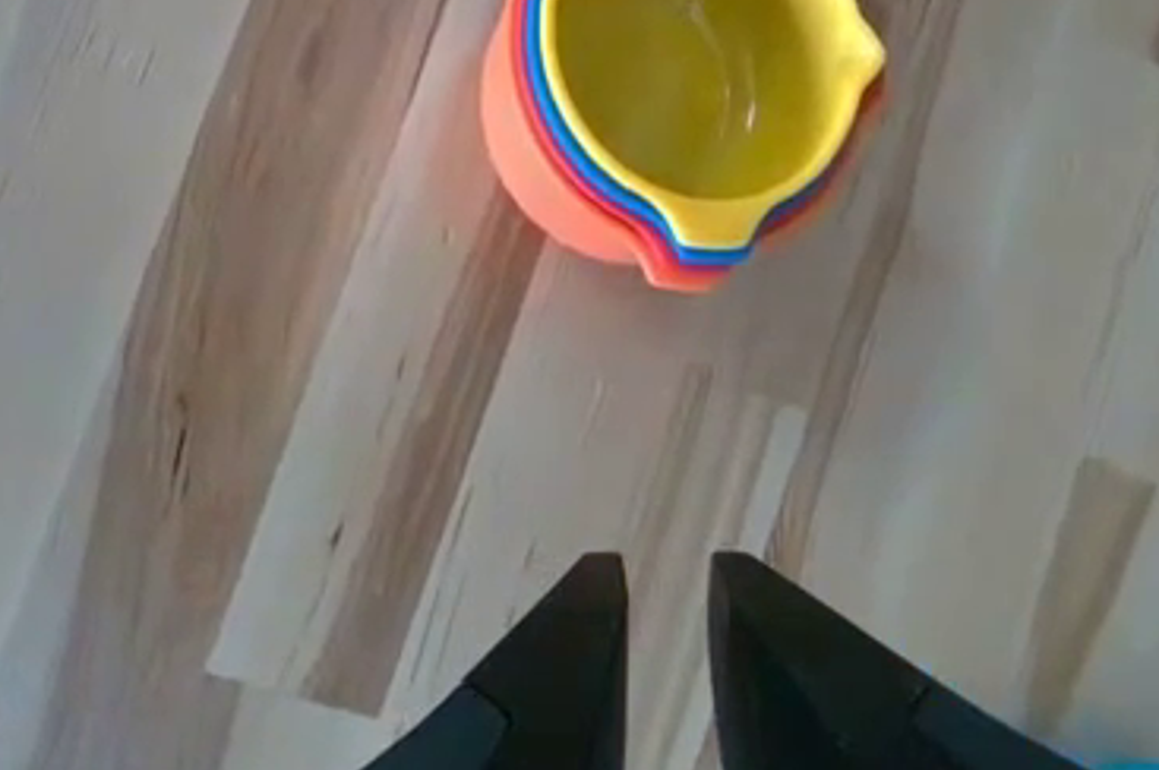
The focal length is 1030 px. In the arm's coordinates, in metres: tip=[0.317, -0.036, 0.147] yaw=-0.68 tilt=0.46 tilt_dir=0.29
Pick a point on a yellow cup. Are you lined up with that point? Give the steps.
Yellow cup: at (715, 55)
Spot straight below the gripper: (457, 518)
Offset right in the picture: about 0.059 m
Offset up in the picture: about 0.115 m
Picture right, in the arm's axes = (cos(yaw), sin(yaw)) = (cos(-0.68), sin(-0.68)) = (0.778, -0.629)
Picture up, in the arm's axes = (-sin(yaw), cos(yaw)) = (0.629, 0.778)
Move = offset right * picture right + offset up * picture up = 0.059 * (0.778, -0.629) + 0.115 * (0.629, 0.778) = (0.118, 0.052) m
New position = tip + move = (0.317, -0.036) + (0.118, 0.052) = (0.435, 0.016) m
Distance to move = sqrt(0.118^2 + 0.052^2) = 0.129 m
Lined up (within 0.02 m)? 0.129 >= 0.02, so no
